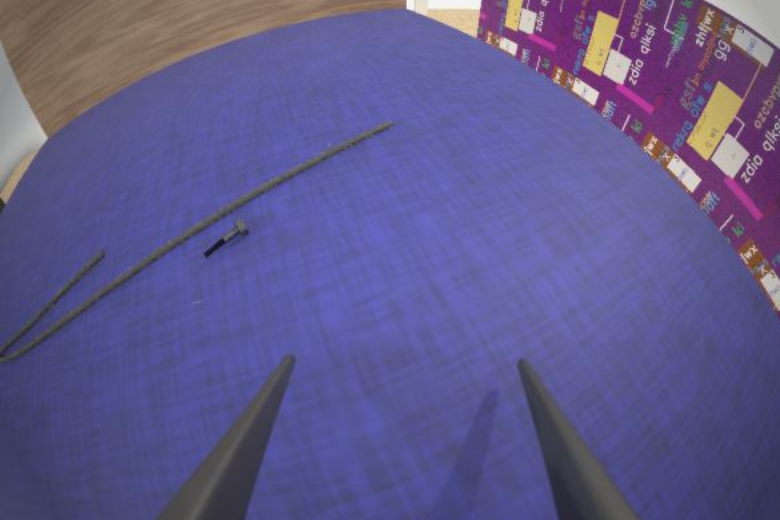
From the wrist camera, does the bolt show up left or right of the gripper?
Left.
How far up or down in the gripper frame must the TCP shift to be aligned with the bolt?
3.0 centimetres up.
by how far is the surface at (126, 315) above or below the gripper axis in the wrist cam image
0.1 centimetres up.
distance left right from fingers to the surface at (126, 315)?
14.8 centimetres left.
What planar nudge makes the fingers point straight at the surface at (212, 252)?
9.7 centimetres left, 2.5 centimetres up.
Relative to the gripper's current aim, how far over and up or down is the surface at (138, 203)?
19.2 centimetres left, 4.7 centimetres up.
Suppose you drive the end effector forward by 10 centimetres. Would you still come up short of the surface at (138, 203)? Yes or no?
No.
